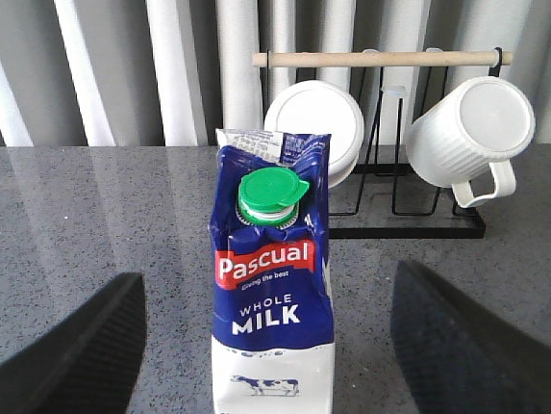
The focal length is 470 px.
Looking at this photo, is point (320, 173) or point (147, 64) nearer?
point (320, 173)

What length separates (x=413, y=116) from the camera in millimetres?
577

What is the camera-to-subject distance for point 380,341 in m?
0.391

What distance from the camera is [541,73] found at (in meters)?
0.626

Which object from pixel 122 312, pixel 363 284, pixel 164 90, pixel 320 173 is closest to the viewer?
pixel 122 312

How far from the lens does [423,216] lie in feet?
1.690

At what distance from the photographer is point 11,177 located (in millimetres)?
591

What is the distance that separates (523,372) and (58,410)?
2.66 inches

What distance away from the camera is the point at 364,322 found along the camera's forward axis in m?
0.406

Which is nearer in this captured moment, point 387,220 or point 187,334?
point 187,334

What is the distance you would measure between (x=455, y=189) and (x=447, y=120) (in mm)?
89

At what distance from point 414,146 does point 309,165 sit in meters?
0.251

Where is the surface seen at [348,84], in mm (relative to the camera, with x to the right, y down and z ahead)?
(85, -143, 540)

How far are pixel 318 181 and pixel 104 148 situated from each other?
0.489 metres

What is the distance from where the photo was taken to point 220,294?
0.231m

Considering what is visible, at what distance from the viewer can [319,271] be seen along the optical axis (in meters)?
0.235

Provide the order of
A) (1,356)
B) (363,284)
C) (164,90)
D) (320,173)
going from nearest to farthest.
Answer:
(320,173)
(1,356)
(363,284)
(164,90)

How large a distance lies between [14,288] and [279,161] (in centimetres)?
32.0

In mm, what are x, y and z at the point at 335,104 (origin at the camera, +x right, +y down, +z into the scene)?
(49, -85, 385)

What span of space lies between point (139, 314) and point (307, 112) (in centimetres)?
30.6

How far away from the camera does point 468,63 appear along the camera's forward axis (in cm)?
43.6

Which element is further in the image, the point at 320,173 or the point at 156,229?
the point at 156,229

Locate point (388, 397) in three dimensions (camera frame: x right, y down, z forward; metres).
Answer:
(0.082, 0.137, 0.353)
